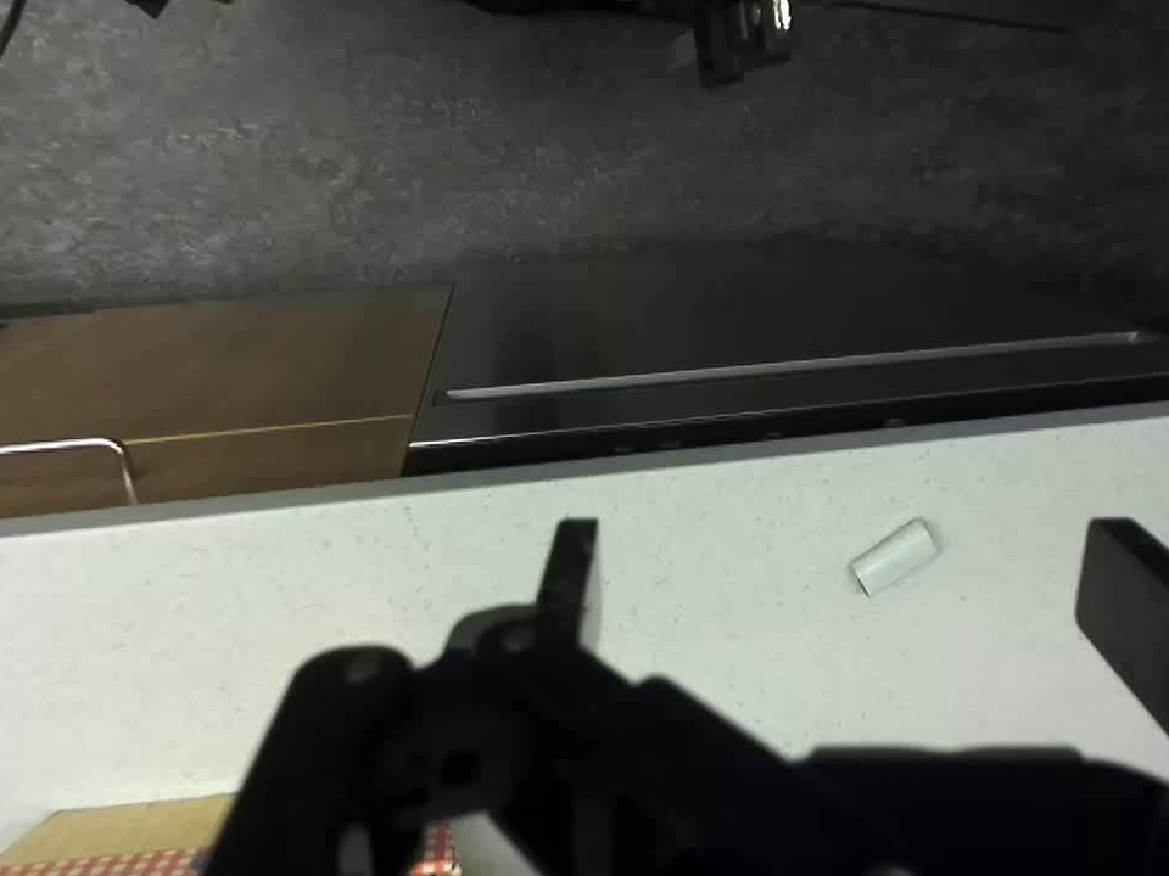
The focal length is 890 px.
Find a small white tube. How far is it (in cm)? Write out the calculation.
Location: (896, 556)
Edge pixels: (857, 582), (931, 533)
Apparent span = √((931 - 857)² + (582 - 533)²) = 89 px
Physical span ≈ 5.6 cm
Distance = focal length × physical span / apparent span = 890 × 5.6 / 89 = 56.0 cm
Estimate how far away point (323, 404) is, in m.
0.643
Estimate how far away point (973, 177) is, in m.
1.367
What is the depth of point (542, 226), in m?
1.284
